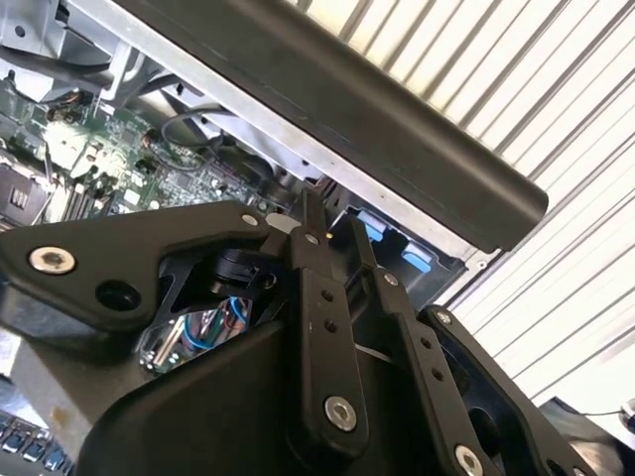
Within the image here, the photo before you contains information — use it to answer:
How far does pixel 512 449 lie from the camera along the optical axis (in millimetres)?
86

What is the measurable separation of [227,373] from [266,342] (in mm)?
12

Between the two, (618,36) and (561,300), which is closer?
(618,36)

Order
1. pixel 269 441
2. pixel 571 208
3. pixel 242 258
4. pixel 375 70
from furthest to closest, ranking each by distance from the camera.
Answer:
pixel 571 208, pixel 375 70, pixel 242 258, pixel 269 441

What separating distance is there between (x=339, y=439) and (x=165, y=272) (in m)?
0.052

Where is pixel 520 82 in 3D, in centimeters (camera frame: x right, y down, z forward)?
(15.5, -11.7, 29.6)

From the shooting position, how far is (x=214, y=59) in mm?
167

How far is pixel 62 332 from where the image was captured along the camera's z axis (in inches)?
2.51

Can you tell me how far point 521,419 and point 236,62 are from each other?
0.530ft

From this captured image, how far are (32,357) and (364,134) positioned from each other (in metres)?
0.145

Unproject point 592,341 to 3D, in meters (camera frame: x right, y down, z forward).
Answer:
(0.283, 0.108, 0.397)

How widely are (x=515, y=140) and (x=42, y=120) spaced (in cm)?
40.9

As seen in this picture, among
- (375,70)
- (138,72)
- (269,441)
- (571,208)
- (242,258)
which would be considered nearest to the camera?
(269,441)

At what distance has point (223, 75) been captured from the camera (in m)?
0.171

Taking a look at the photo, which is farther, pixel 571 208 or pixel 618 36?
pixel 571 208

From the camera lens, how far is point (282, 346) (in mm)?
83

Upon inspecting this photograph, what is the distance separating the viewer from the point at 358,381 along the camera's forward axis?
0.074 meters

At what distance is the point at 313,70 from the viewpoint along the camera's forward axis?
0.166 metres

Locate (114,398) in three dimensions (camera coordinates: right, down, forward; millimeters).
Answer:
(-33, 27, 64)

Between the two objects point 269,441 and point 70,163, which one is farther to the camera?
point 70,163

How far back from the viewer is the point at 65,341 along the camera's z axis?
0.065 metres

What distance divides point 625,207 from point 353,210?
10.71 inches

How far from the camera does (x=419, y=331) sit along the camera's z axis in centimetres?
9.8
